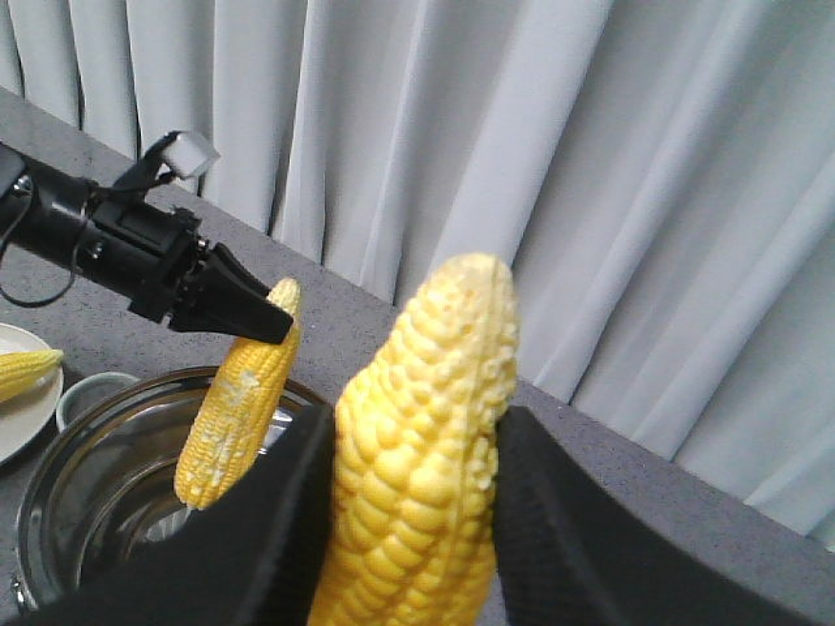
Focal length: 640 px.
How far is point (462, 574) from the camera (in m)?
0.11
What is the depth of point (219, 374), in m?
0.49
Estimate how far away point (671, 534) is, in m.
0.66
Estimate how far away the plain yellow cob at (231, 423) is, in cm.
46.5
